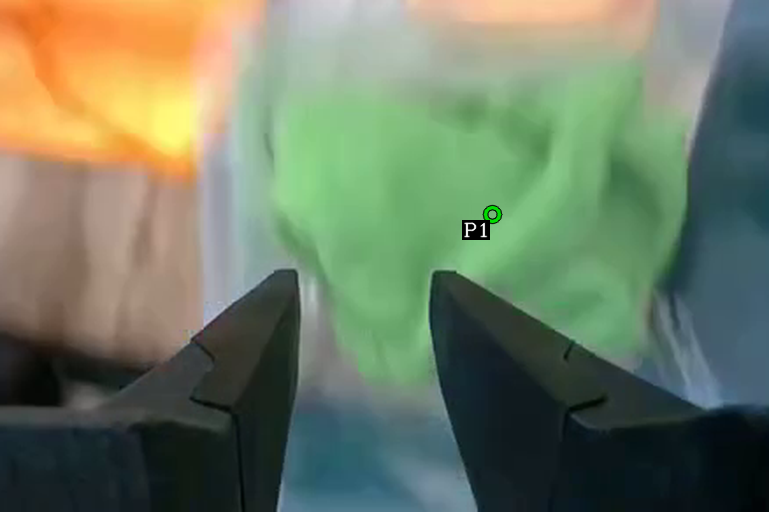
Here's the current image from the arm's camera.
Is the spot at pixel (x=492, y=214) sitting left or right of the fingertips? right
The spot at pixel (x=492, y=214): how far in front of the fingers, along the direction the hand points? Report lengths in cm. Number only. 21.1
